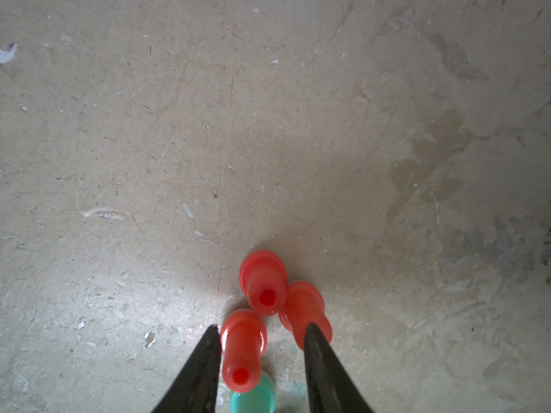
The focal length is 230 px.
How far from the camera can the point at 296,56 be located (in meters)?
0.132

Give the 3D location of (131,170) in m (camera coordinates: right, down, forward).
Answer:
(-0.079, -0.018, 0.122)

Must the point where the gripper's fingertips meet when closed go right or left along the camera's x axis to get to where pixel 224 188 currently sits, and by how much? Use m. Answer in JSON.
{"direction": "left", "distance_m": 0.024}

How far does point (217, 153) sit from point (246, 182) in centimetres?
2.2

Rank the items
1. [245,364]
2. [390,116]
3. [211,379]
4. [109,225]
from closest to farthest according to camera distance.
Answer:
[211,379], [245,364], [109,225], [390,116]

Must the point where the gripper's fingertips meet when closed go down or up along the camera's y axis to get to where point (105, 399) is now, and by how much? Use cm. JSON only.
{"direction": "down", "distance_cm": 5.4}

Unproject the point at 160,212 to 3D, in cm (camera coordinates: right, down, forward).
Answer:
(-6.4, 0.3, 12.6)

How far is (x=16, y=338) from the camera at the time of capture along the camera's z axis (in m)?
0.119

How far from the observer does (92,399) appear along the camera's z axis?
0.127 m

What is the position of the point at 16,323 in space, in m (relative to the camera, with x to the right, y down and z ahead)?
(-0.142, 0.060, 0.118)

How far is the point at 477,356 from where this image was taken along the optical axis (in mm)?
163

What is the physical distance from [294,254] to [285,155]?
0.054 m

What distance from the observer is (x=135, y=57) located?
0.119 m

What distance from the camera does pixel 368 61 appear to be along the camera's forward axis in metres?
0.138

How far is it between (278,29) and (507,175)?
165mm

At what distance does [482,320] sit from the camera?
0.162m

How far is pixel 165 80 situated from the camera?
12.2 centimetres

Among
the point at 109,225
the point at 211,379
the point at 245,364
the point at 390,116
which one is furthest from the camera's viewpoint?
the point at 390,116

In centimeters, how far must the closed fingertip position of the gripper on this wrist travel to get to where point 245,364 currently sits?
1.8

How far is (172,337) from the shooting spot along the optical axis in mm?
132

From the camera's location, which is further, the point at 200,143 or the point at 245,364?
the point at 200,143

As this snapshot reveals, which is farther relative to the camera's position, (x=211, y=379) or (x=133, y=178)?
(x=133, y=178)

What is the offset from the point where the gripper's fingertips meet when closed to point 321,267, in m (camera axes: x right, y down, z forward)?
(0.033, -0.016, 0.047)

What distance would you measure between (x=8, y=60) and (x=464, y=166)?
0.858 feet

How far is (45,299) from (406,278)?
0.691 feet

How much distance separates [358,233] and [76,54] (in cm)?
18.1

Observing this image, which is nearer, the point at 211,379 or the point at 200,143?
the point at 211,379
